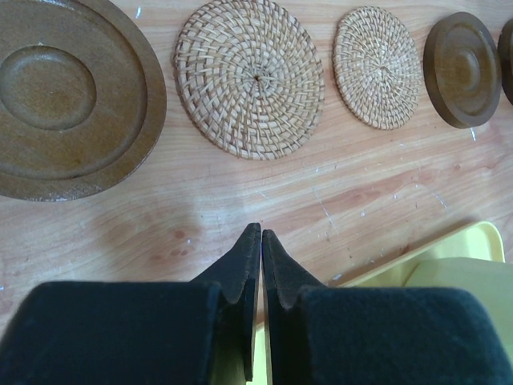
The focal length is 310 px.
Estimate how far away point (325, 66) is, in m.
0.23
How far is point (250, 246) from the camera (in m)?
0.11
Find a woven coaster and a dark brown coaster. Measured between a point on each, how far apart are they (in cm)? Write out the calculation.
Woven coaster: at (250, 79), depth ≈ 20.1 cm
Dark brown coaster: at (462, 66), depth ≈ 29.8 cm
Gap across the image ≈ 20.7 cm
Depth gap = 29.8 - 20.1 = 9.7 cm
Straight-line distance = √(gap across the image² + depth gap²) = √(20.7² + 9.7²) = 22.9 cm
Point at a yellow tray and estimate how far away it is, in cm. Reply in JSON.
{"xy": [478, 241], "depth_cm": 31.4}
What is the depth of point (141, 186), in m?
0.18
